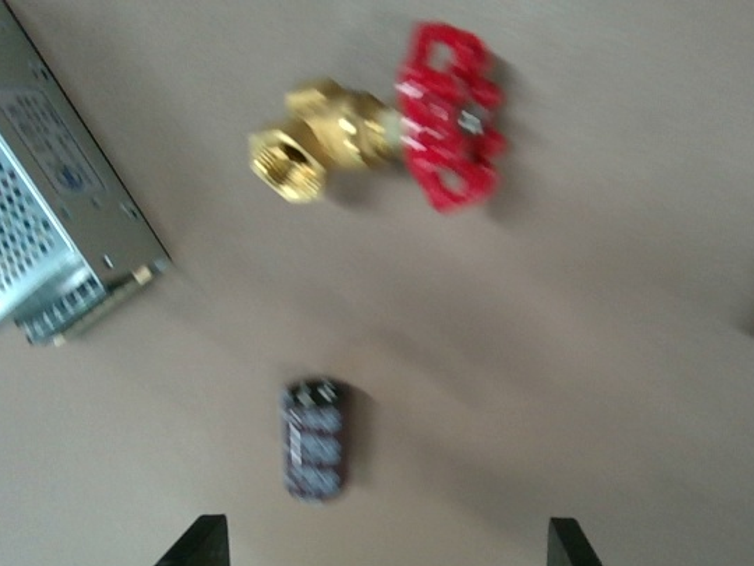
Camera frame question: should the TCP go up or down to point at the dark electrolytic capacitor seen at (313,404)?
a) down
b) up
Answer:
b
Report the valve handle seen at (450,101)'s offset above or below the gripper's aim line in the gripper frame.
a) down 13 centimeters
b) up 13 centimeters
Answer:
b
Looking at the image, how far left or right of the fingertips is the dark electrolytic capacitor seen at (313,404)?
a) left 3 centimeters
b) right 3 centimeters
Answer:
a
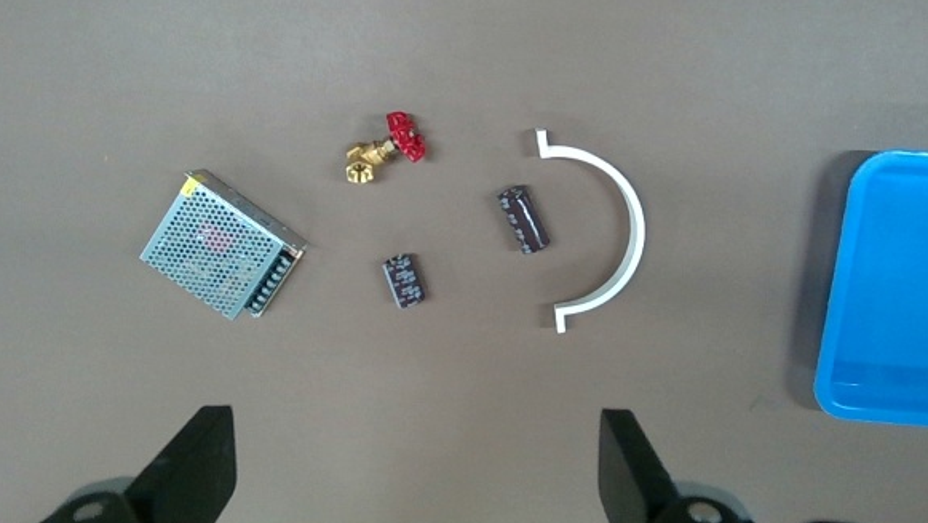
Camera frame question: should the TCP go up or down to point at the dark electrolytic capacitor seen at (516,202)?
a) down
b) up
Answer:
b
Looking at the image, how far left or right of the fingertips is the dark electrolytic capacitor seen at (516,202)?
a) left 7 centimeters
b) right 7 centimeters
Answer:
b
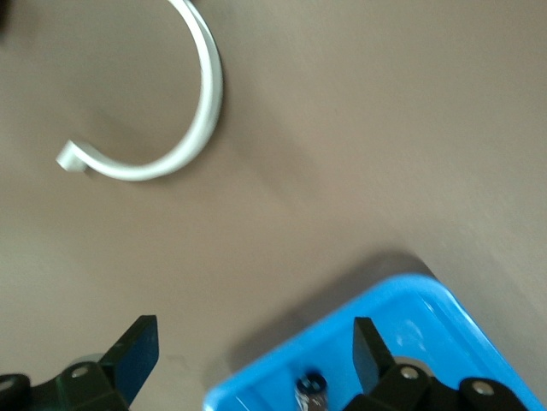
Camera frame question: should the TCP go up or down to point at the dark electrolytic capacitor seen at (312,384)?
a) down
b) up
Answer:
a
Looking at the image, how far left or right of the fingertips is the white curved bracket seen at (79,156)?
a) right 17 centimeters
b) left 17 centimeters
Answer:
b
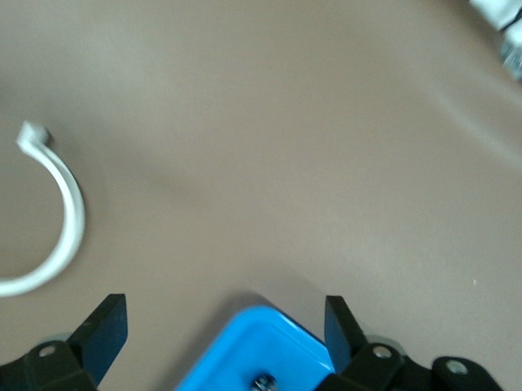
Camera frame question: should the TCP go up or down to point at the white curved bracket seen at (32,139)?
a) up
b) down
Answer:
a
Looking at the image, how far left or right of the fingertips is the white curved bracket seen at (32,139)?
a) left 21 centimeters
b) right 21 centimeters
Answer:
a
